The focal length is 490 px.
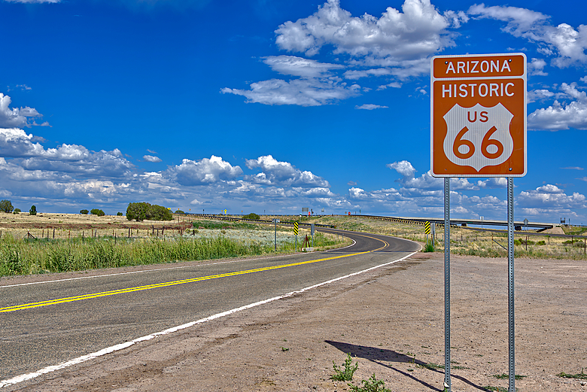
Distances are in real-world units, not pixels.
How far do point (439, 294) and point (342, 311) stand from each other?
4780 millimetres

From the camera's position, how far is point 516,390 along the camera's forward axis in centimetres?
546

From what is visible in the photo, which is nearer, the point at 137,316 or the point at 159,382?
the point at 159,382

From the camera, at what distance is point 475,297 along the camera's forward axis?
44.8 ft

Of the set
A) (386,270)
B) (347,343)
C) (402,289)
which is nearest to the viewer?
(347,343)

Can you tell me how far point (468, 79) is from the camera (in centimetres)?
529

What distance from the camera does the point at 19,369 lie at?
225 inches

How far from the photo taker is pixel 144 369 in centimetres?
581

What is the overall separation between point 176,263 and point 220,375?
1643 centimetres

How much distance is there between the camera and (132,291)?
12516mm

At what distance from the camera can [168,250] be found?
78.7ft

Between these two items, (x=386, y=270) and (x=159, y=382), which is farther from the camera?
(x=386, y=270)

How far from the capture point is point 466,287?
15.9 meters

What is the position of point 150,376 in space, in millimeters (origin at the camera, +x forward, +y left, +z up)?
(5538, 1643, -2081)

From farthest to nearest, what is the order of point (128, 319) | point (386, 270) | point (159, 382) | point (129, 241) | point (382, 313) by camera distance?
point (129, 241)
point (386, 270)
point (382, 313)
point (128, 319)
point (159, 382)

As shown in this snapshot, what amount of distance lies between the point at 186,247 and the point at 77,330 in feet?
57.4

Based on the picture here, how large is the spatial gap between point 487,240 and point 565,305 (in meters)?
50.0

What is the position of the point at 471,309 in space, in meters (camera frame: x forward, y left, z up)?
(11.55, -4.17, -2.67)

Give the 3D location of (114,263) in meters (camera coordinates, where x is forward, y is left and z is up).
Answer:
(20.08, 7.48, -2.84)

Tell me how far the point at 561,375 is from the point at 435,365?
1476 millimetres

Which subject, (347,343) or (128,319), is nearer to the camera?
(347,343)

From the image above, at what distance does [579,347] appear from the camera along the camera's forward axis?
7.66 m

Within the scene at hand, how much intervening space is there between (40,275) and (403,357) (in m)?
13.7
